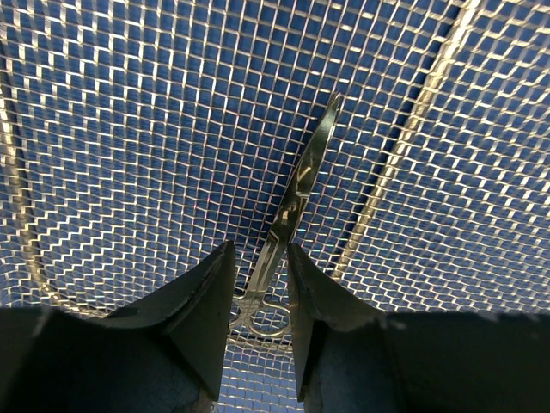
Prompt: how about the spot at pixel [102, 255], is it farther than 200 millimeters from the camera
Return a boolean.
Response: false

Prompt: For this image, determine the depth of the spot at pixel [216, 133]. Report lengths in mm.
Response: 129 millimeters

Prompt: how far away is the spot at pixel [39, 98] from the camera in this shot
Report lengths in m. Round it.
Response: 0.12 meters

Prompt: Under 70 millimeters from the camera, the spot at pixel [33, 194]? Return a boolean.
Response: false

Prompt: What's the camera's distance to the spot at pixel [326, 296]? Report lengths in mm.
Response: 86 millimeters

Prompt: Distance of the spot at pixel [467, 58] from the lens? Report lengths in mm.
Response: 111 millimeters

